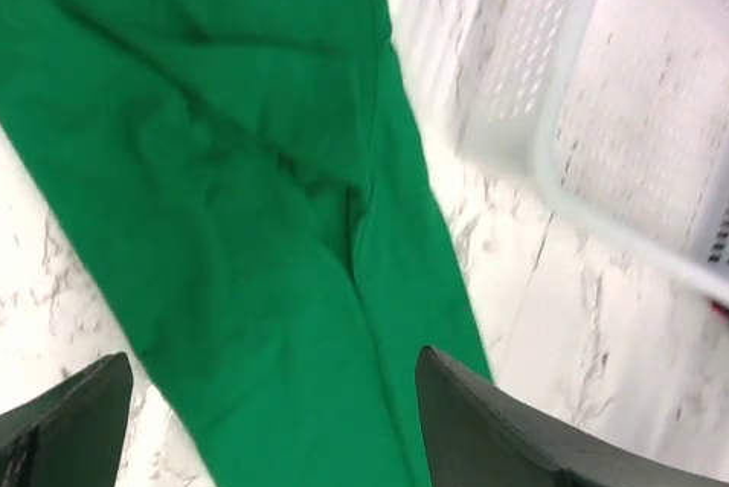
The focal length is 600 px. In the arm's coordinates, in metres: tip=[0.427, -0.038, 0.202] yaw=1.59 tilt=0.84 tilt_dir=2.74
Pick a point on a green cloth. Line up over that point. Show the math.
Green cloth: pixel (192, 87)
Going straight down, the gripper lands at: (132, 283)
Offset right in the image ≈ 0.030 m
Offset up in the image ≈ 0.099 m
Image right, in the arm's axes = (cos(yaw), sin(yaw)) = (cos(1.59), sin(1.59)) = (-0.019, 1.000)
Image up, in the arm's axes = (-sin(yaw), cos(yaw)) = (-1.000, -0.019)
Move = offset right × image right + offset up × image up = 0.030 × (-0.019, 1.000) + 0.099 × (-1.000, -0.019) = (-0.100, 0.028) m
New position = tip + move = (0.427, -0.038) + (-0.100, 0.028) = (0.327, -0.010) m
Length of the move = √((-0.100)² + 0.028²) = 0.104 m
Lined up already (within 0.02 m)? 0.104 ≥ 0.02, so no
